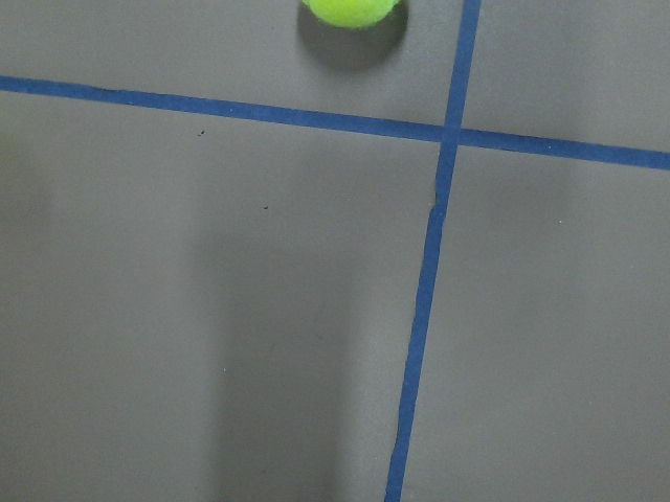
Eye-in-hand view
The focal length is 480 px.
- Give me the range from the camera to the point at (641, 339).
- 11.5 in
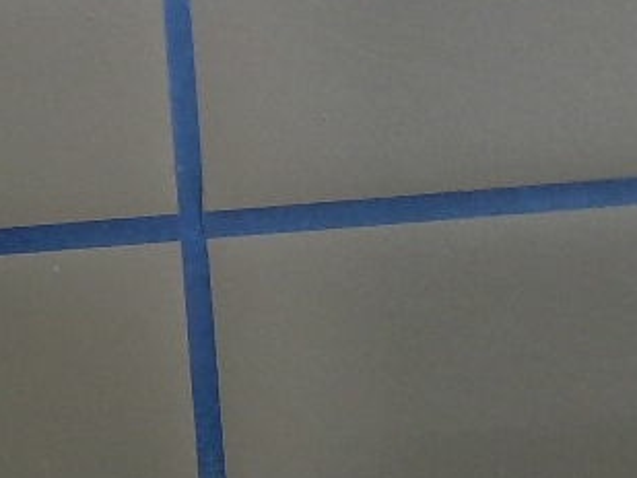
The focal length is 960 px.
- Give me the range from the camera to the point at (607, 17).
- 14.2 in
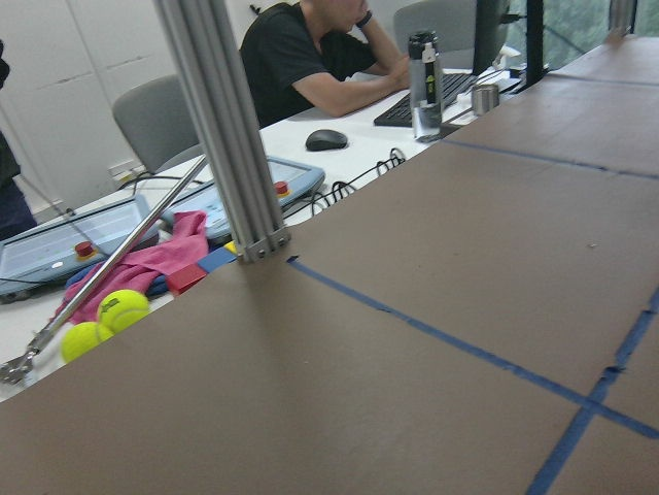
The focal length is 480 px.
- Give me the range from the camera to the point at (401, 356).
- 16.6 in
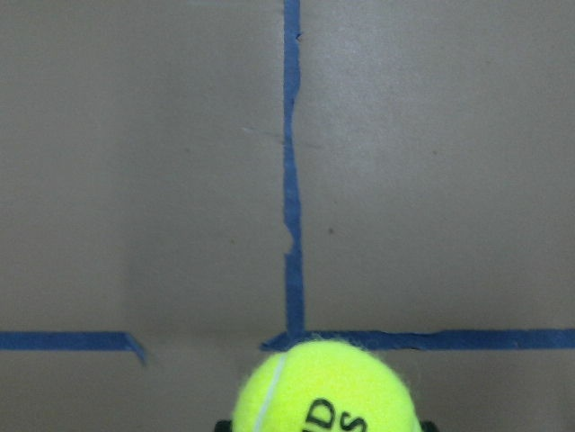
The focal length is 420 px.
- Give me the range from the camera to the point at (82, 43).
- 10.4 in
